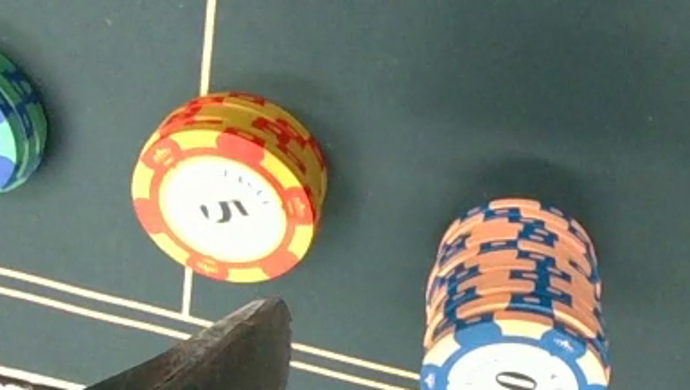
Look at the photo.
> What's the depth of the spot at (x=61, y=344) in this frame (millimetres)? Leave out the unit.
245
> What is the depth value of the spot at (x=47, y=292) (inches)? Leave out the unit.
9.2
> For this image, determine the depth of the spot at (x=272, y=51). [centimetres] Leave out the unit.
17.7
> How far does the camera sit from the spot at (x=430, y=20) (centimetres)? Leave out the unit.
16.4
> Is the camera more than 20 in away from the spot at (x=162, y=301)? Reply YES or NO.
NO
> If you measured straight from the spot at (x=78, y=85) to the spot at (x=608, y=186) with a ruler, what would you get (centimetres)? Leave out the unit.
12.4
